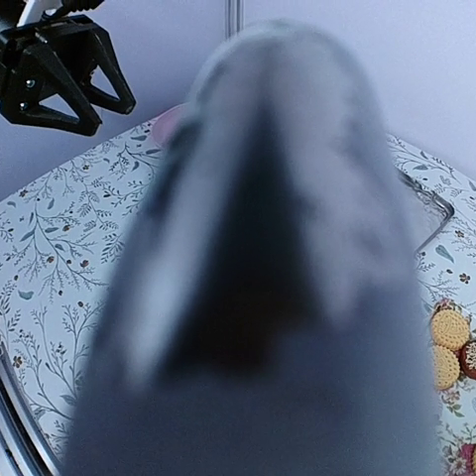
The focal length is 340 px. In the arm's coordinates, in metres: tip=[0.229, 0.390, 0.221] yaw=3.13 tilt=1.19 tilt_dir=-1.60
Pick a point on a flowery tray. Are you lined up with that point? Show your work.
Flowery tray: pixel (472, 411)
Where the gripper would land if lowered vertically: (273, 463)
Offset right in the image ≈ 0.201 m
Offset up in the image ≈ 0.028 m
Image right, in the arm's axes = (cos(yaw), sin(yaw)) = (cos(3.13), sin(3.13)) = (-1.000, 0.012)
Image up, in the arm's axes = (-sin(yaw), cos(yaw)) = (-0.012, -1.000)
Move = offset right * image right + offset up * image up = 0.201 * (-1.000, 0.012) + 0.028 * (-0.012, -1.000) = (-0.201, -0.026) m
Target = tip + move = (0.229, 0.390) + (-0.201, -0.026) = (0.028, 0.364) m
Length of the move = sqrt((-0.201)^2 + (-0.026)^2) = 0.203 m
Lined up (within 0.02 m)? 0.203 >= 0.02, so no
